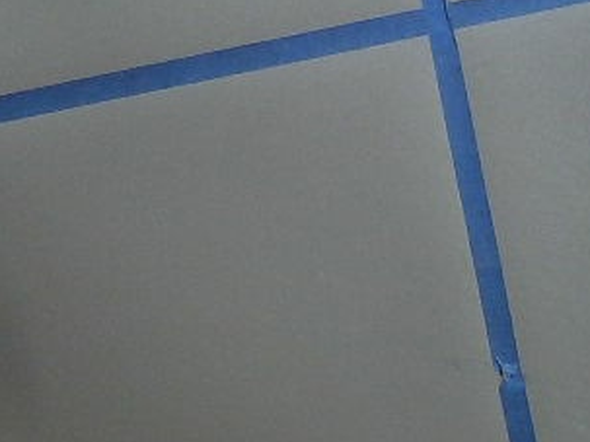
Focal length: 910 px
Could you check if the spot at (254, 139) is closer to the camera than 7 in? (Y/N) N
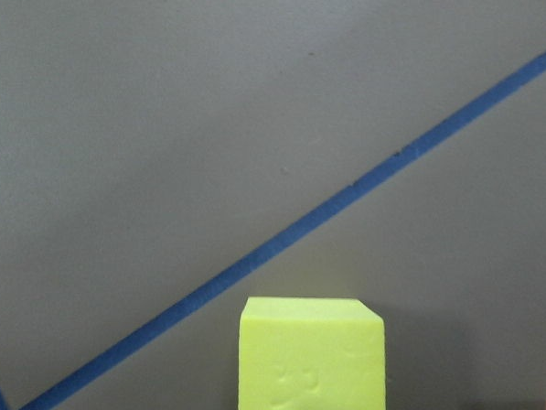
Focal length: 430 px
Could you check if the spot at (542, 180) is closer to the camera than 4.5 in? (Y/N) N
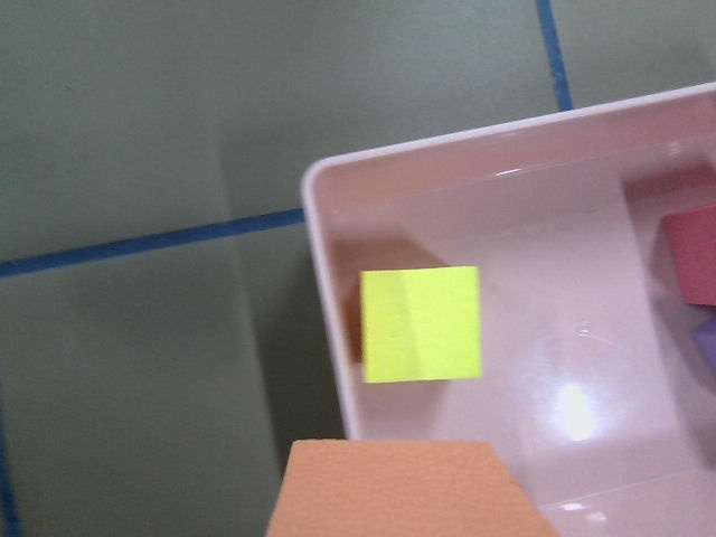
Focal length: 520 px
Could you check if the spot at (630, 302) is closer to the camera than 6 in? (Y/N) N
